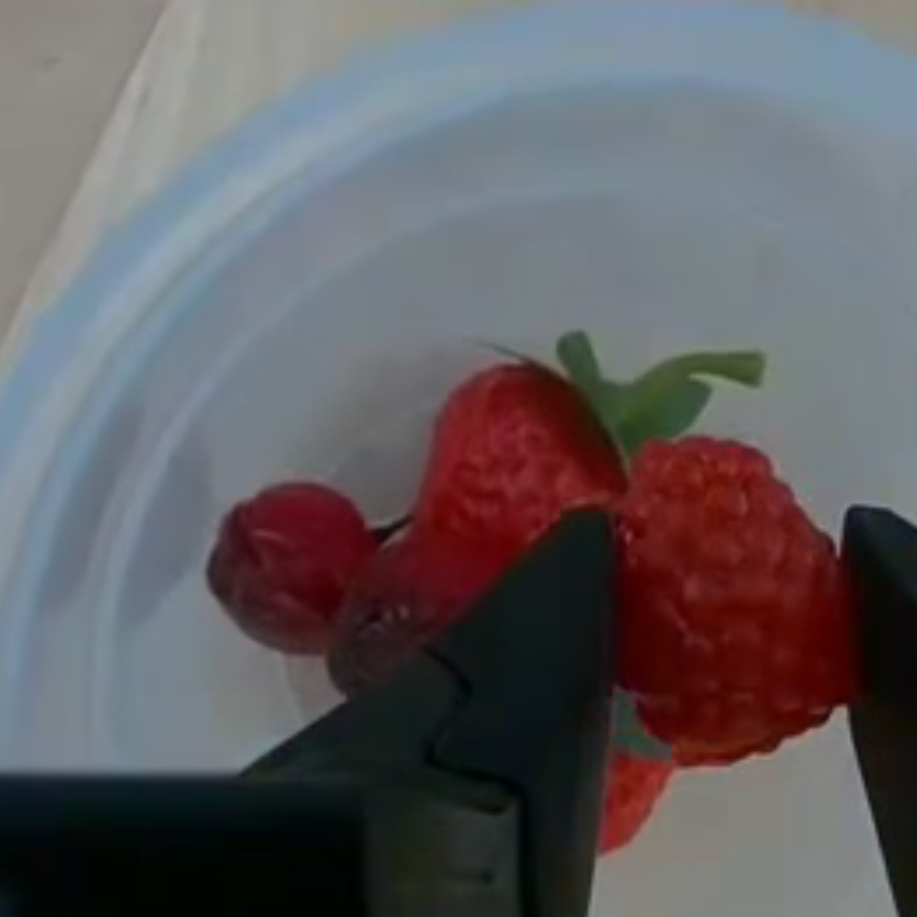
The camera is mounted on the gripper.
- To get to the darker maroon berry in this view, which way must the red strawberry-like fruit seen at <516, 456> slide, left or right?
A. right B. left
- B. left
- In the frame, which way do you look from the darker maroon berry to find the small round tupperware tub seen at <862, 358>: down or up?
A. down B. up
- B. up
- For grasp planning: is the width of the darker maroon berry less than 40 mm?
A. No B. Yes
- B. Yes
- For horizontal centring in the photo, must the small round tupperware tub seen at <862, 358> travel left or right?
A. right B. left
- B. left
